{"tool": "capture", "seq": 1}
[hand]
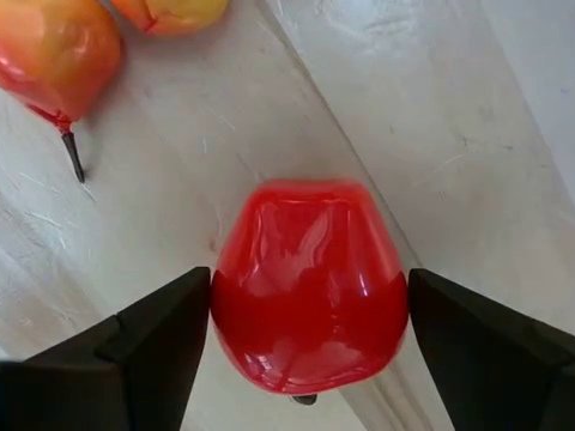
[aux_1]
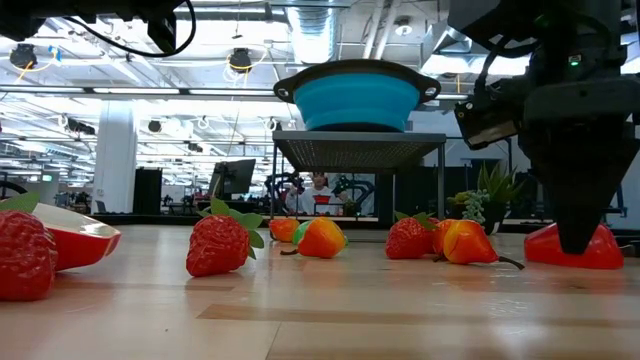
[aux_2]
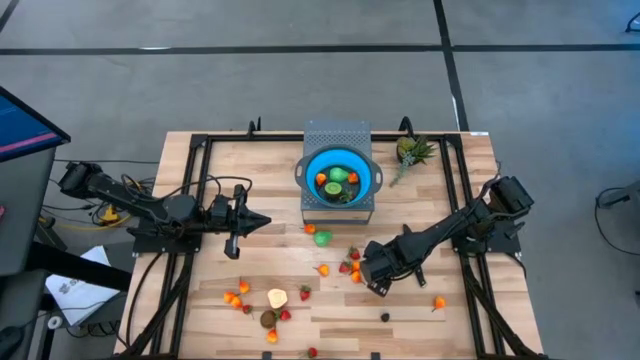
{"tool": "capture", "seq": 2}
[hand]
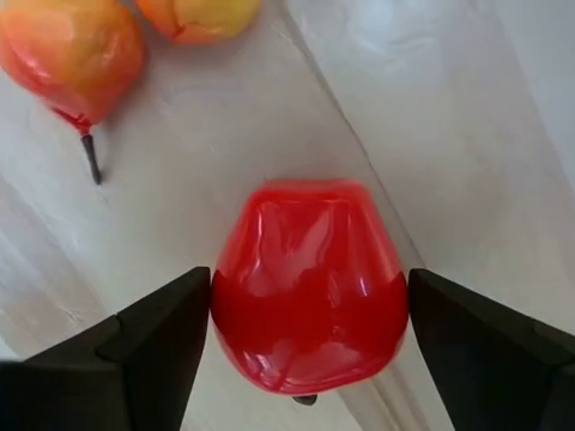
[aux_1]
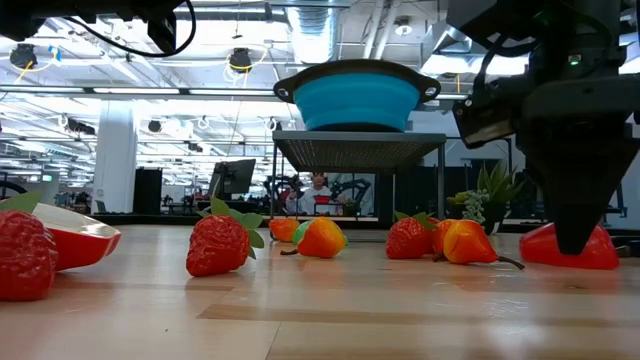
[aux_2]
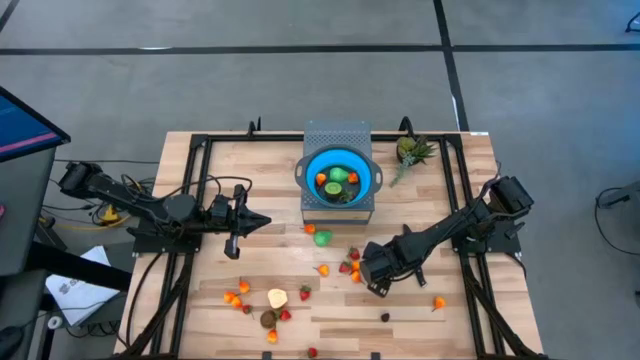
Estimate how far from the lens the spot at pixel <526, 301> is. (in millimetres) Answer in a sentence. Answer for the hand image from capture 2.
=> I'd estimate 118 mm.
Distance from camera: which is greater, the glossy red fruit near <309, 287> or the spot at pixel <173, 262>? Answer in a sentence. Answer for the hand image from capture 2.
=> The spot at pixel <173, 262> is further away.
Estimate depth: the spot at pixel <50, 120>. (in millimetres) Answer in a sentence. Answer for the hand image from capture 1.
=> It's about 96 mm away.
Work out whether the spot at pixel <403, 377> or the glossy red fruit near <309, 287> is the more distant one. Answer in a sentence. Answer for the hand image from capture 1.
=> I'd go with the spot at pixel <403, 377>.
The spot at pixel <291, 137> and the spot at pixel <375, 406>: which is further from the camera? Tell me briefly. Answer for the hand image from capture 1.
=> Looks like the spot at pixel <375, 406>.
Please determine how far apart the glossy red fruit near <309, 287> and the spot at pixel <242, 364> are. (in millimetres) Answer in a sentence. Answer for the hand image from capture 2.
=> I get 27 mm.
